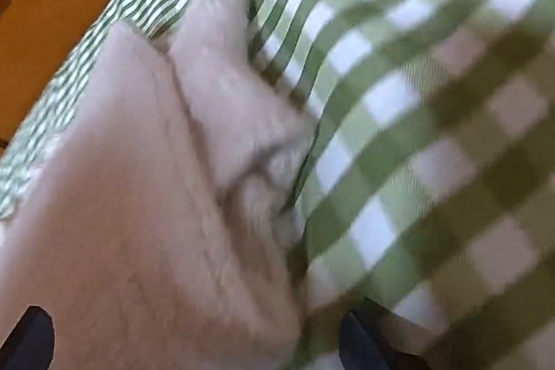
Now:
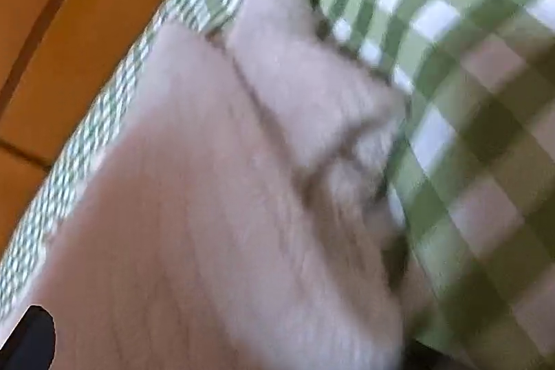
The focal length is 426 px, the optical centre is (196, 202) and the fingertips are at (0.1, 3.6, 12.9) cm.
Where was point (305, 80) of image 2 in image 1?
[230, 105]
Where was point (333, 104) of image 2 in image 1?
[249, 132]
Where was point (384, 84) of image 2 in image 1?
[296, 111]
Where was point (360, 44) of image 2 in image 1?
[286, 62]
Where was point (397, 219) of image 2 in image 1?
[299, 229]
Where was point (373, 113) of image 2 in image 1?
[282, 140]
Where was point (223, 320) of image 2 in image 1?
[156, 313]
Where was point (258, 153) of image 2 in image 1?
[187, 168]
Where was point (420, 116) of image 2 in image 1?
[326, 139]
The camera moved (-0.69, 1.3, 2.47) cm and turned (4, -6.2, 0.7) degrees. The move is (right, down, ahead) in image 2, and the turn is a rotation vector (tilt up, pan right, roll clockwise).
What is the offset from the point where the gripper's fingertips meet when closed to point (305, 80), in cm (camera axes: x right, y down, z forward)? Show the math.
Match in image 1: (230, 105)
Lens distortion: too large to triangulate
Estimated depth: about 13.9 cm
Right of the camera: about 3.7 cm
Down from the camera: about -4.2 cm
Offset = (right, down, depth) - fingertips = (3.7, -4.2, 13.9) - (0.1, 3.6, 12.9) = (3.6, -7.8, 1.0) cm
Between the fingers? no
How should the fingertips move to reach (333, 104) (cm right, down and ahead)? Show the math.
Match in image 1: (249, 132)
Lens distortion: too large to triangulate
Estimated depth: about 12.5 cm
Right of the camera: about 4.3 cm
Down from the camera: about -3.0 cm
Offset = (right, down, depth) - fingertips = (4.3, -3.0, 12.5) - (0.1, 3.6, 12.9) = (4.2, -6.6, -0.4) cm
Between the fingers? no
